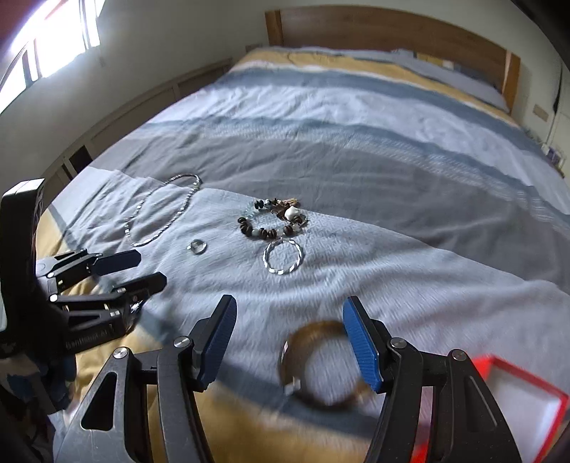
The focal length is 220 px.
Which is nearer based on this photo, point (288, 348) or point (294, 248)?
point (288, 348)

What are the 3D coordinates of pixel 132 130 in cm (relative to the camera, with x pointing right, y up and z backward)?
(-100.9, 71.9, -100.2)

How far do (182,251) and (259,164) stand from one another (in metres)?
0.174

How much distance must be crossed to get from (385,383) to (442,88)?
1217 millimetres

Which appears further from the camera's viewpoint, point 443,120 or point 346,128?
point 443,120

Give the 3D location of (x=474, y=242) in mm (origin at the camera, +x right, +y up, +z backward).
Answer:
(222, 1, -195)

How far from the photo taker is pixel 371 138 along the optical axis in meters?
0.346

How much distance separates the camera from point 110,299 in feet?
0.367

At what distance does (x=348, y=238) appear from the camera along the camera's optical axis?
221 millimetres

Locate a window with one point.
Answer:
(42, 42)

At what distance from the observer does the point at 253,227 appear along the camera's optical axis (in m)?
0.240

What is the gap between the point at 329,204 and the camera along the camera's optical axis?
0.824ft

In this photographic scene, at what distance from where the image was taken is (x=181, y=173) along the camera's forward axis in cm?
33.1

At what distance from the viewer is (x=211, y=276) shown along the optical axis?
0.684 feet

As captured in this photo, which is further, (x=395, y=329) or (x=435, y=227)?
(x=435, y=227)

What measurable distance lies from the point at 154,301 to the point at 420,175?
0.383 meters

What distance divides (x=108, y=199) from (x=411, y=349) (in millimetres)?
501

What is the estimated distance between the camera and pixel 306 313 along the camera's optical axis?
0.179 metres

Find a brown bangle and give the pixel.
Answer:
[321, 363]
